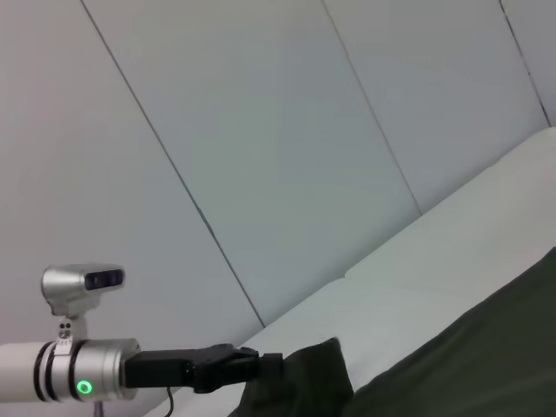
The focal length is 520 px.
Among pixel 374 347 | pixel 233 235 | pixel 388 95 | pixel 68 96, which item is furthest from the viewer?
pixel 388 95

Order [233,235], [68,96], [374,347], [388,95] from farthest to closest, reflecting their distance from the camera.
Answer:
[388,95] → [233,235] → [68,96] → [374,347]

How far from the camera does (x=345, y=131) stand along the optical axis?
3.155 feet

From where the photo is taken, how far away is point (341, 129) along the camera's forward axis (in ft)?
3.14

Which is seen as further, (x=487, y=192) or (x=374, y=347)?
(x=487, y=192)

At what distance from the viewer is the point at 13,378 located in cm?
45.9

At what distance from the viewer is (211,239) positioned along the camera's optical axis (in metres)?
0.87

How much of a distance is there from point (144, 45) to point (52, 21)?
130mm

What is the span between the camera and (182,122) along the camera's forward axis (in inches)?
33.12

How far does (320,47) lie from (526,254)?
49.5cm

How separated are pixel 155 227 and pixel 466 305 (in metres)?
0.47

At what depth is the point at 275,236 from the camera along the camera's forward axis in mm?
913

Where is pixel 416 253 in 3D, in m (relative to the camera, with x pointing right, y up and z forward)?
(0.215, -0.068, 0.849)

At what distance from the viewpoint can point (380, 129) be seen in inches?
39.08

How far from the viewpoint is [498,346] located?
51.0 cm

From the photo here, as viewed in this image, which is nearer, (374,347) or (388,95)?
(374,347)

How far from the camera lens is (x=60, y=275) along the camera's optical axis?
476 mm

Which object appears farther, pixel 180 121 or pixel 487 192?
pixel 487 192

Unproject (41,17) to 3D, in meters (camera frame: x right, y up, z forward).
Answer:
(-0.343, 0.274, 0.755)

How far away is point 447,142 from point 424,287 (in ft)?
1.43

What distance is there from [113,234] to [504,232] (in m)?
0.57

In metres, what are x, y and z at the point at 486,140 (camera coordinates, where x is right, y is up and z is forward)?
(0.422, 0.146, 1.096)

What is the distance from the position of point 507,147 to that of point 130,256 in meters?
0.80
